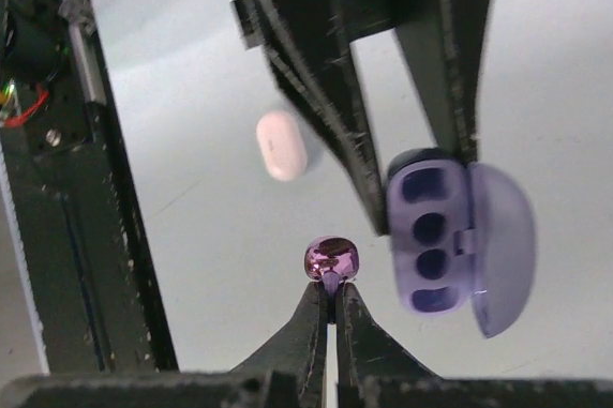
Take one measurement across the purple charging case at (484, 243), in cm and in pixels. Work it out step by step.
Real span ≈ 4.6 cm
Opposite edges: (390, 243), (535, 243)
Apparent span = 535 − 390 = 145 px
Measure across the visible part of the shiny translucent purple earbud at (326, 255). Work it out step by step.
Real span ≈ 1.7 cm
Opposite edges: (312, 242), (350, 279)
Apparent span = √((350 − 312)² + (279 − 242)²) = 53 px
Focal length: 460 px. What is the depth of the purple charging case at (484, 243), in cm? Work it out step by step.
Distance from the camera = focal length × real span ÷ apparent span = 460 × 4.6 ÷ 145 = 14.6 cm
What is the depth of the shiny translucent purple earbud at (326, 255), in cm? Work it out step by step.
Distance from the camera = focal length × real span ÷ apparent span = 460 × 1.7 ÷ 53 = 14.8 cm
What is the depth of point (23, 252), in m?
0.486
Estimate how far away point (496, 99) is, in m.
0.415
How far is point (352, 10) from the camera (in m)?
0.149
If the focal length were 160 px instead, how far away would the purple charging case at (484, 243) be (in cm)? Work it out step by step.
Distance from the camera = focal length × real span ÷ apparent span = 160 × 4.6 ÷ 145 = 5.1 cm
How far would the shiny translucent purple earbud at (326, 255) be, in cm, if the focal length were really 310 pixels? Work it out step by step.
Distance from the camera = focal length × real span ÷ apparent span = 310 × 1.7 ÷ 53 = 9.9 cm
